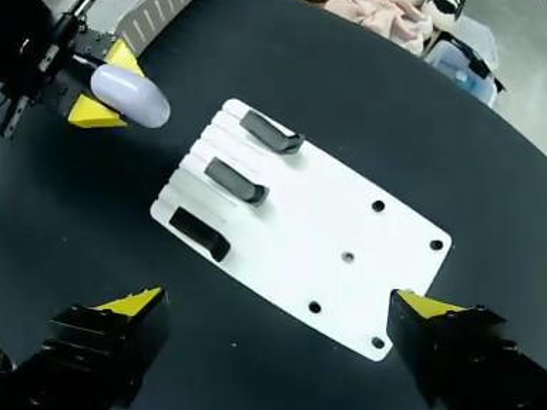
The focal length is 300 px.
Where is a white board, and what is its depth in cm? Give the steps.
Pixel: (332, 242)
Edge pixels: (259, 295), (344, 165)
Size in pixels = √((344 − 259)² + (295 − 165)²) = 155 px
Actual size ≈ 16.0 cm
Depth = focal length × actual size / size in pixels = 300 × 16.0 / 155 = 31.0 cm
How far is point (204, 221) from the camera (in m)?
0.302
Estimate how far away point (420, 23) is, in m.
0.542
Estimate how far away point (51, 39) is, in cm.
15.8
